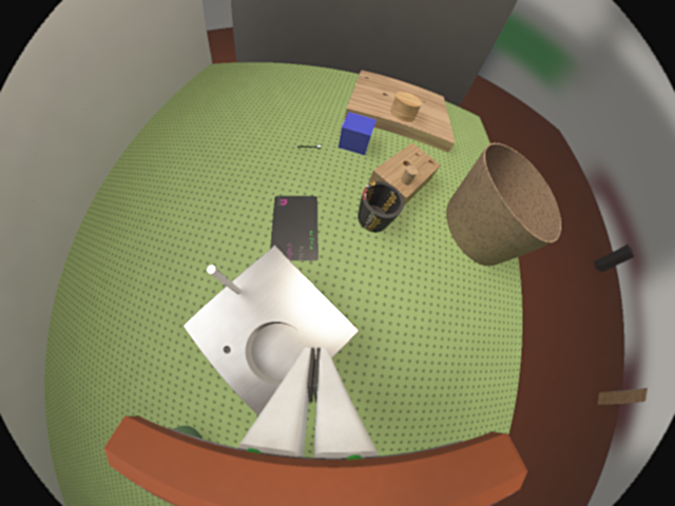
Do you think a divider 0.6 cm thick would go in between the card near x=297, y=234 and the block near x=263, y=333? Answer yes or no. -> yes
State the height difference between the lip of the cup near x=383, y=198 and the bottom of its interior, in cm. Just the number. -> 4.0
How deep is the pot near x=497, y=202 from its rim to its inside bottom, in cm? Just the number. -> 10.1
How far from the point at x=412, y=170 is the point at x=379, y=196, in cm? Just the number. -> 5.2
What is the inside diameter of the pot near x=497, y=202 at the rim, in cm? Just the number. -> 14.0
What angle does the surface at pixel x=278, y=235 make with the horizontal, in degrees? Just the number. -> 0
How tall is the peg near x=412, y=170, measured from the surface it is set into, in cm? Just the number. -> 2.1
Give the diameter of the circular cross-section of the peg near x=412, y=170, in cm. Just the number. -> 1.4
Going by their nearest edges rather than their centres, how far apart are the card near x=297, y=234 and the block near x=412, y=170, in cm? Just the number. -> 6.8
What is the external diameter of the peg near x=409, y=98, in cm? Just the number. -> 4.5
